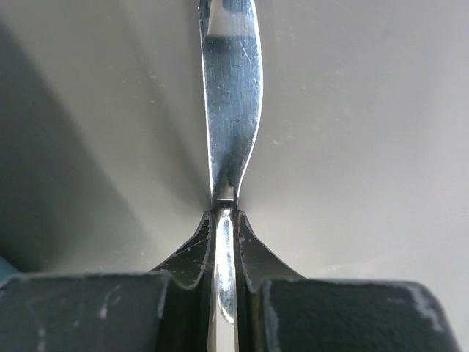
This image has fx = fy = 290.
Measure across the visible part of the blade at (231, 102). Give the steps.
True size ~ 2.4 cm
Opposite edges: (205, 104), (261, 100)
Apparent size = sqrt((261 - 205)**2 + (104 - 100)**2) = 56 px
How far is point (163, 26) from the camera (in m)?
0.105
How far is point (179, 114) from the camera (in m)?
0.123
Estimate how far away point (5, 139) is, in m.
0.123
